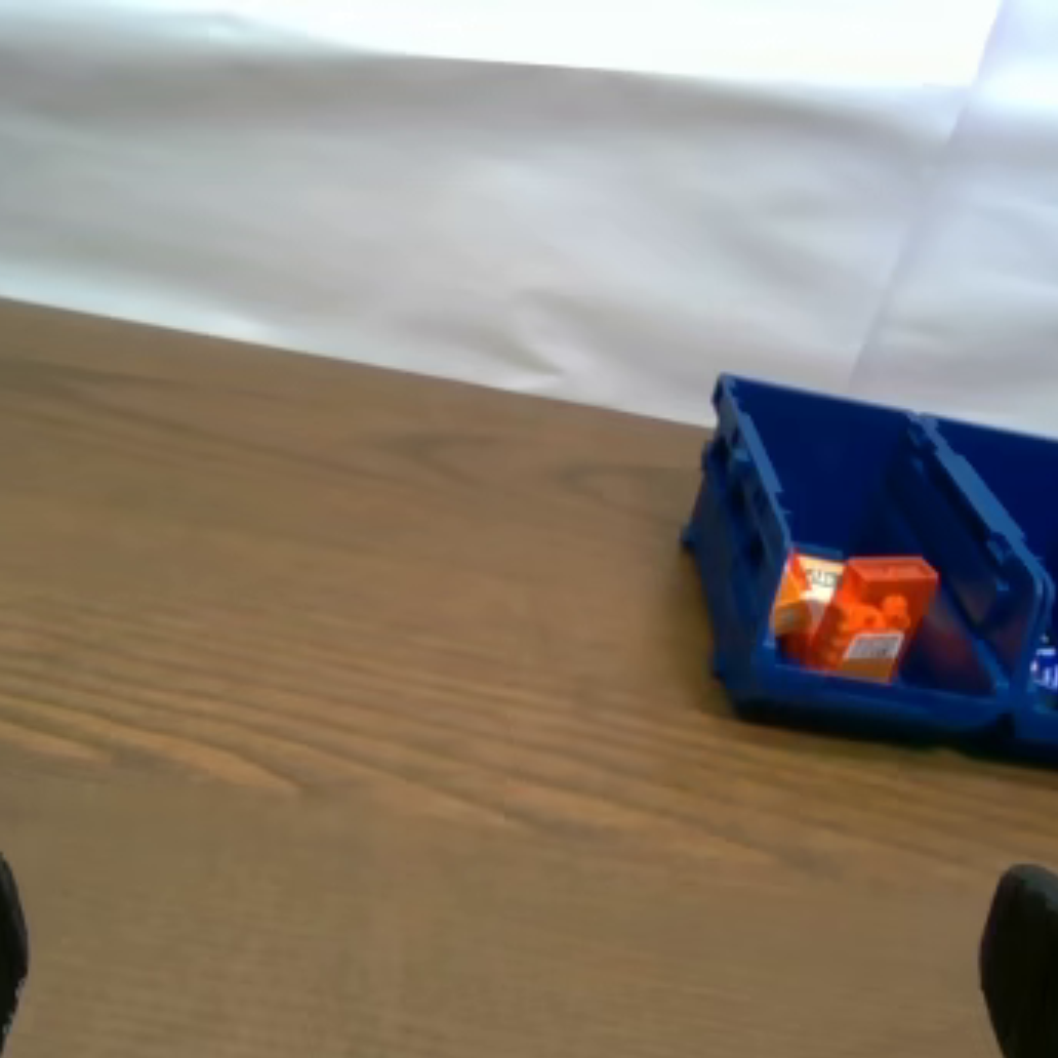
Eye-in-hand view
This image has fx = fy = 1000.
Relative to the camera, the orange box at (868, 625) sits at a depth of 380 mm.
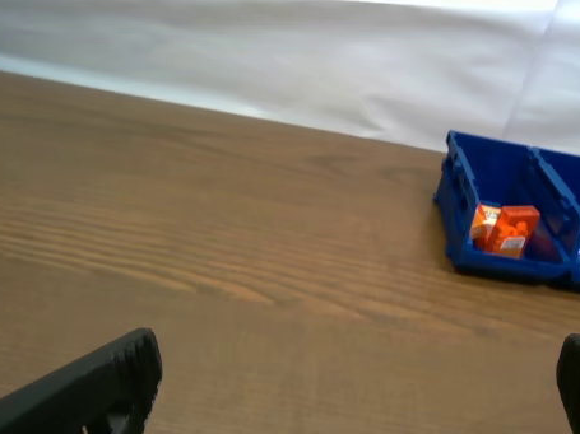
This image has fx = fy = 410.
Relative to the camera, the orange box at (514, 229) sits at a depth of 379 mm.
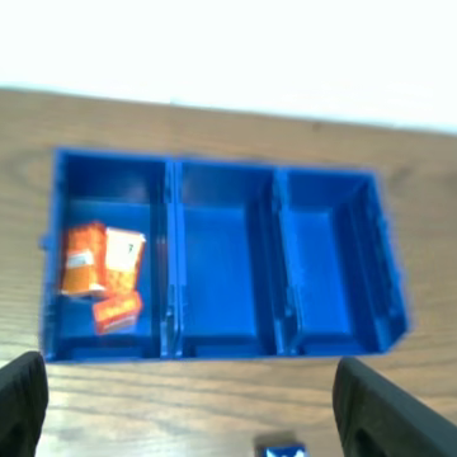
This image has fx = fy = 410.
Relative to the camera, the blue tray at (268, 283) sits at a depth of 378 mm.
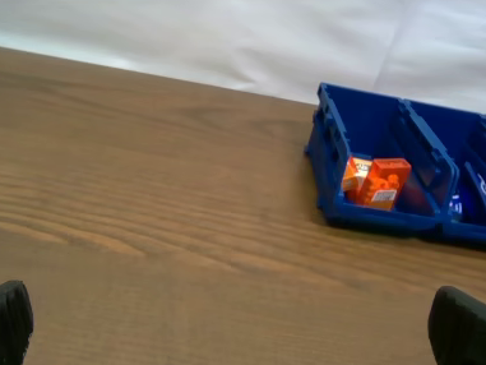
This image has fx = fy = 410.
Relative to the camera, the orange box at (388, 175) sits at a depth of 379 mm.
